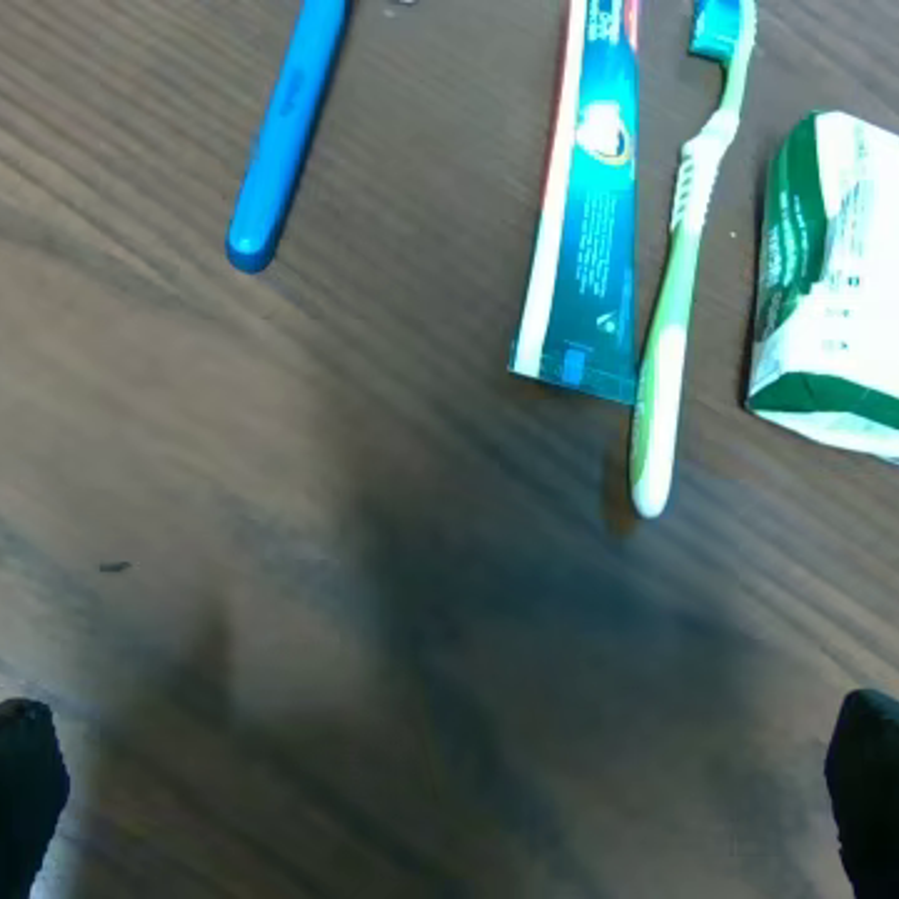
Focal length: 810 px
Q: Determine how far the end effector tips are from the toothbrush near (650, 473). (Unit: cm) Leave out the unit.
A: 11.1
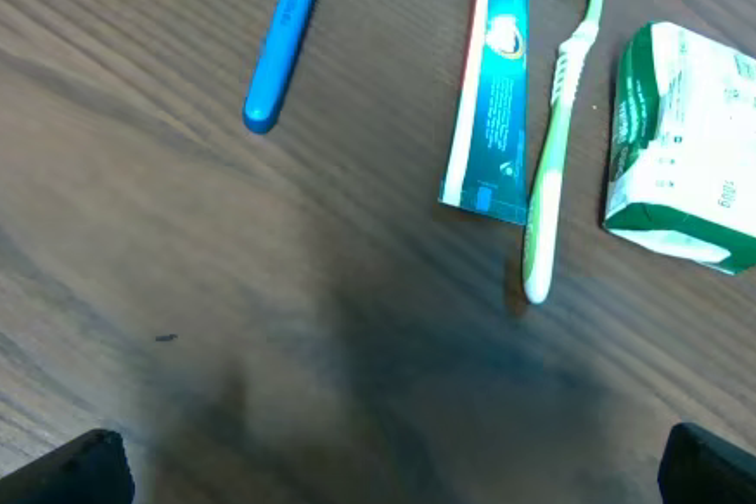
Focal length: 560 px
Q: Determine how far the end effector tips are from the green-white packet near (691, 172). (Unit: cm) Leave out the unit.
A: 15.3
